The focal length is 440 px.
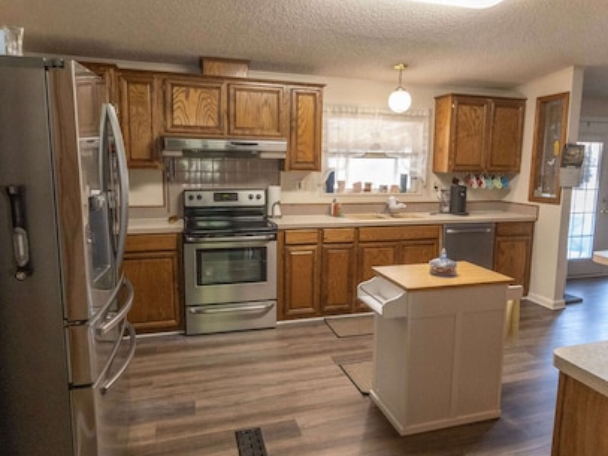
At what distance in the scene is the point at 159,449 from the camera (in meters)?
2.24

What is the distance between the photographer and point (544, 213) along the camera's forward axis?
446cm

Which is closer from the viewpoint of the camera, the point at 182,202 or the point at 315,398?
the point at 315,398

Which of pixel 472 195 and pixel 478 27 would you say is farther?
pixel 472 195

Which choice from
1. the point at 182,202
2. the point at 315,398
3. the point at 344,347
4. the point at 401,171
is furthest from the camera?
the point at 401,171

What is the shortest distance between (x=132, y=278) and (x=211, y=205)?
2.97ft

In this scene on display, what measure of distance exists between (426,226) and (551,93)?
1.85m

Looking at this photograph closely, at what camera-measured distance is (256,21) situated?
115 inches

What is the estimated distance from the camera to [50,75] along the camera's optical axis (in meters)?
1.46

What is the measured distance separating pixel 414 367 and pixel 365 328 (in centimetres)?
163

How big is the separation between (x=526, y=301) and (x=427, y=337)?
2949mm

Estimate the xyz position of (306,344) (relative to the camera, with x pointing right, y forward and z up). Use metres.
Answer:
(0.03, 3.52, -0.94)

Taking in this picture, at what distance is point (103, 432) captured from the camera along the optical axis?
1.77m

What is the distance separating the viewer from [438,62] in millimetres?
3825

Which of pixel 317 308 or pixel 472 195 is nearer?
pixel 317 308

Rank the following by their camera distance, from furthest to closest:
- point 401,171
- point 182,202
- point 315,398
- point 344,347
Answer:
point 401,171, point 182,202, point 344,347, point 315,398

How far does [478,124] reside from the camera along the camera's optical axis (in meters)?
4.60

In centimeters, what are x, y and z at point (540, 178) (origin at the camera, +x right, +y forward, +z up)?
(257, 461, 53)

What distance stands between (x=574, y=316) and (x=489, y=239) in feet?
3.52

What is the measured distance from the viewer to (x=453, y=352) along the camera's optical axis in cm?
229

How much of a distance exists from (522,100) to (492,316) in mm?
3275

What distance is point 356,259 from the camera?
13.4ft

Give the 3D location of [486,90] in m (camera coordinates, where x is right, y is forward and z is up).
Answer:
(2.10, 4.92, 1.58)
